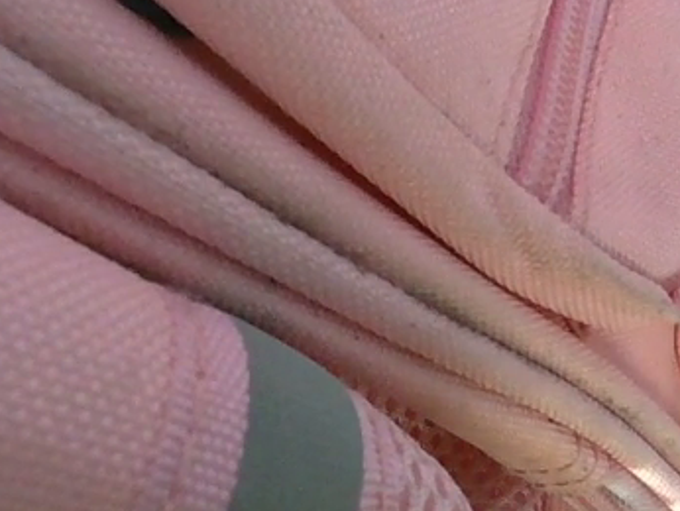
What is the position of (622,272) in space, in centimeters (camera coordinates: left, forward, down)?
(-4.0, 10.7, 0.2)

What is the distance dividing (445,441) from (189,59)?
0.059 meters

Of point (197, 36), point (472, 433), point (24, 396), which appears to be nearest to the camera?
point (24, 396)

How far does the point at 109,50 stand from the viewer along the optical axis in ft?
0.218

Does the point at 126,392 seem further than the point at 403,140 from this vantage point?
No

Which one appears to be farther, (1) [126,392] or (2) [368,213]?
(2) [368,213]

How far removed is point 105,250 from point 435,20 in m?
0.045

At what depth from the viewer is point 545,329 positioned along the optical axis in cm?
10.2

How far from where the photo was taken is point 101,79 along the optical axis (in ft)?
0.219

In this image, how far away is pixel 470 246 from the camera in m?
0.092

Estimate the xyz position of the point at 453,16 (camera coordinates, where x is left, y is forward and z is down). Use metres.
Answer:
(-0.013, 0.091, -0.028)

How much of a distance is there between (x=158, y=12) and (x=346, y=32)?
1.8 cm

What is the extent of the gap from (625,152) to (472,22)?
0.035 meters

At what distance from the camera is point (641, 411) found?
0.375 feet

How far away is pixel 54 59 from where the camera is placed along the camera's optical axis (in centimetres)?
6.5

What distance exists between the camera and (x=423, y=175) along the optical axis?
0.085 metres

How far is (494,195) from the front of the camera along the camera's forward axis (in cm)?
9.1

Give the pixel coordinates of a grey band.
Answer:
(295, 500)
